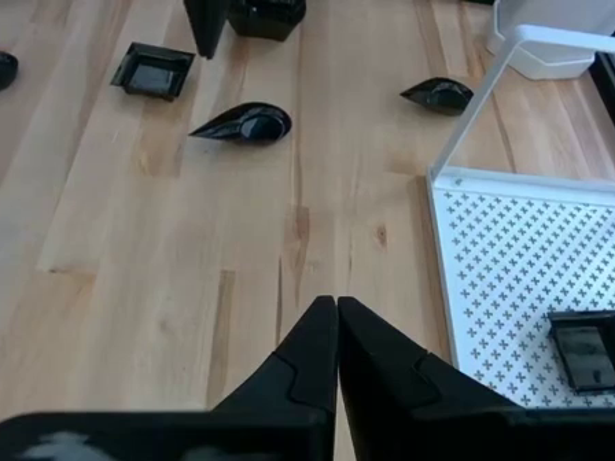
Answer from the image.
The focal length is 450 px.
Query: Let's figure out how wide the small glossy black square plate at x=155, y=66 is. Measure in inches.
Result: 2.4
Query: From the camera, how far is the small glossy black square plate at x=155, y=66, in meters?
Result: 0.422
